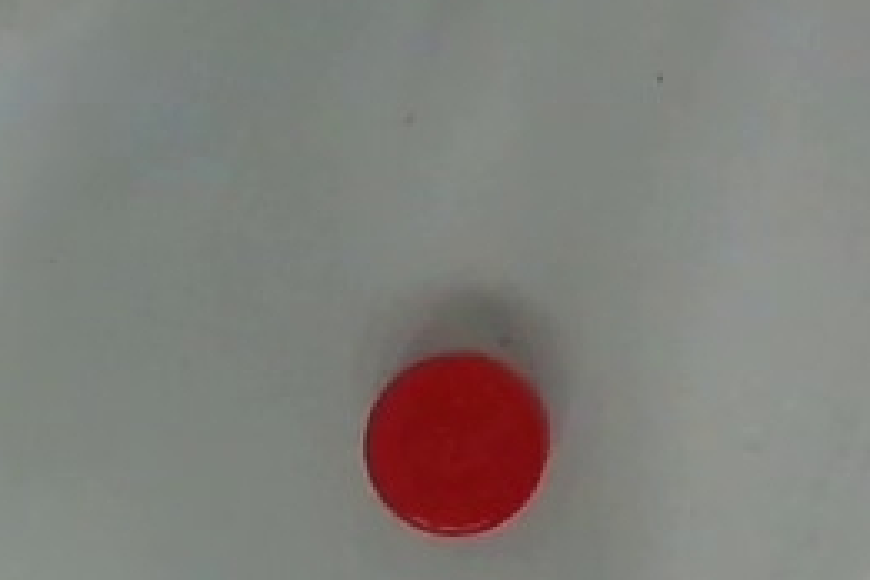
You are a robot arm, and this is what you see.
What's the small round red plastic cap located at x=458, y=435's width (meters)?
roughly 0.031 meters

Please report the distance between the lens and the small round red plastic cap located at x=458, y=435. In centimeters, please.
Looks like 22.4 centimeters.

